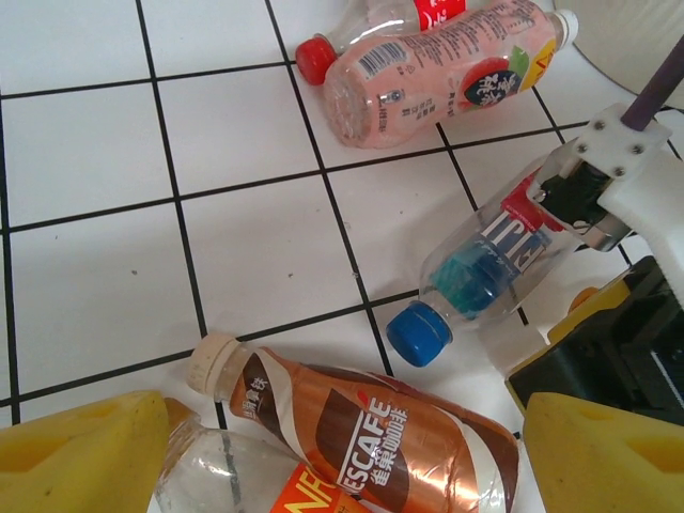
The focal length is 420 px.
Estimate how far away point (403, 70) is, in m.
0.26
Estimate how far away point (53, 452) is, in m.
0.07
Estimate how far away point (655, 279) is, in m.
0.16
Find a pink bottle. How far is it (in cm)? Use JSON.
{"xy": [392, 86], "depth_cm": 25.3}
